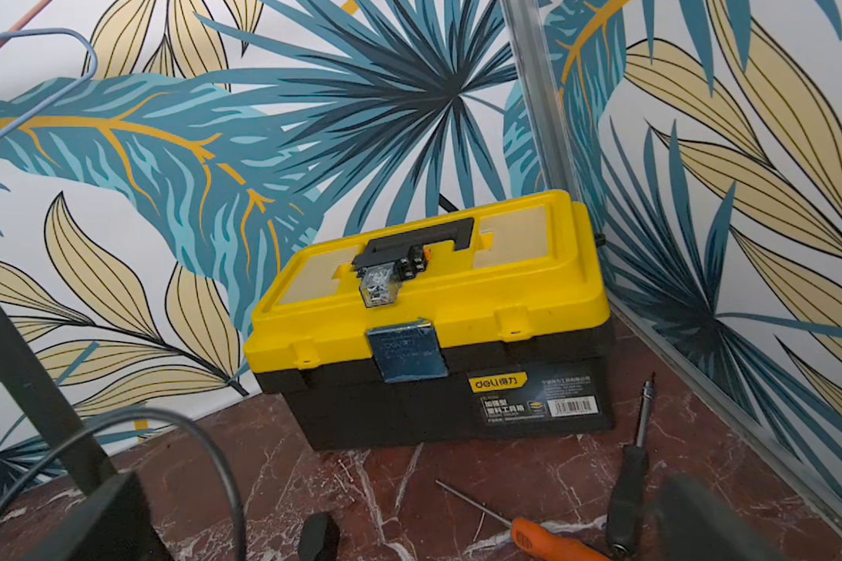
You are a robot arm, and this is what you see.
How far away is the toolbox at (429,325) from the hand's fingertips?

371mm.

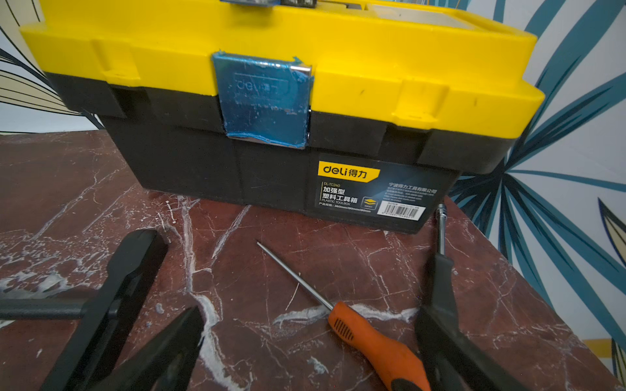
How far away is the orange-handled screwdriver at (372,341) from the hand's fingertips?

92mm.

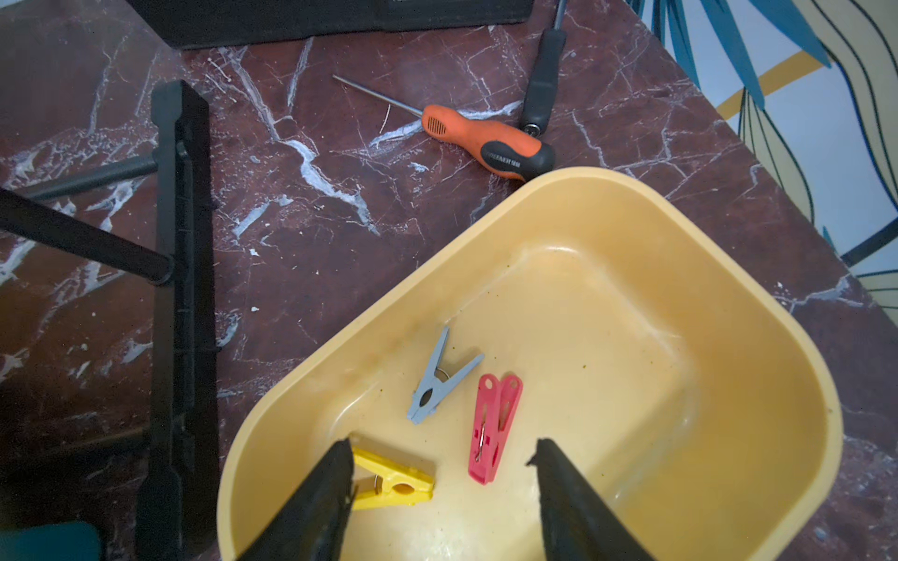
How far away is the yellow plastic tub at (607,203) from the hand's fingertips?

146mm.

